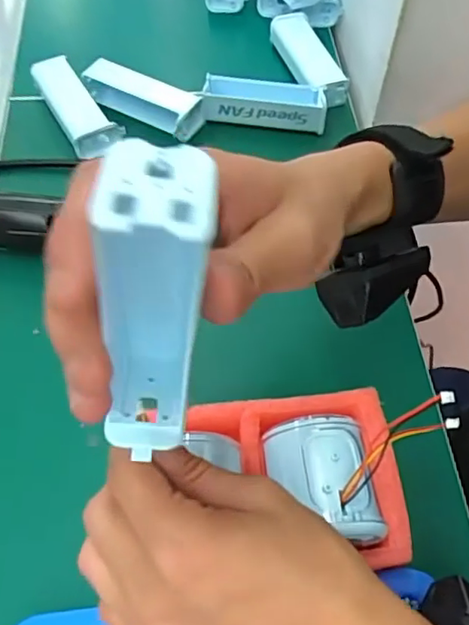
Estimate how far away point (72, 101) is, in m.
0.455
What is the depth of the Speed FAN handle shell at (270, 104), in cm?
47.2
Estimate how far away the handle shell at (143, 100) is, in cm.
47.9
